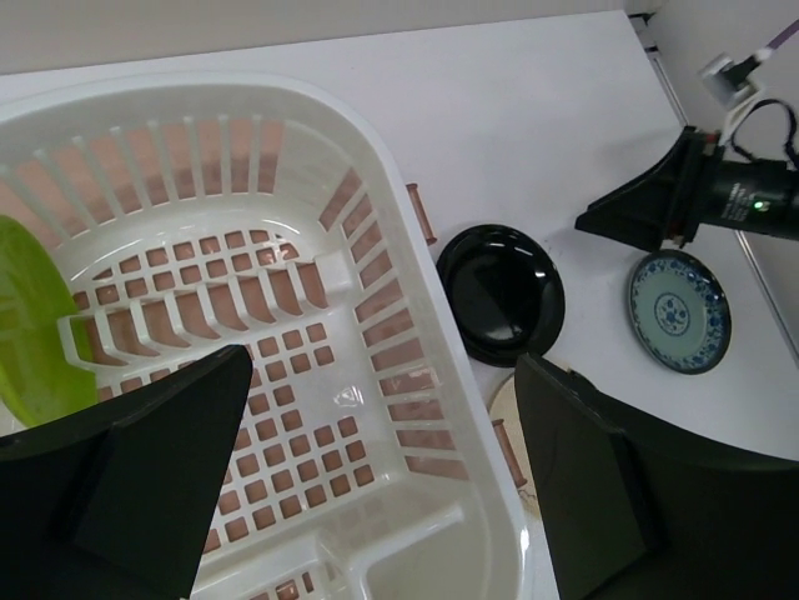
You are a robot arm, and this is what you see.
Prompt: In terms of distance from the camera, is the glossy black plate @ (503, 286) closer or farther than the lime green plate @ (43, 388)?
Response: Farther.

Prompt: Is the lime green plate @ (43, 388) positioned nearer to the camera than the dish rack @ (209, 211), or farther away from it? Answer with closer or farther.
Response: Closer.

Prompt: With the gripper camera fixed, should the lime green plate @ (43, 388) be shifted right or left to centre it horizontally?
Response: Right.

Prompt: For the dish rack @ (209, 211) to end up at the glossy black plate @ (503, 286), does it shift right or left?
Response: Right.

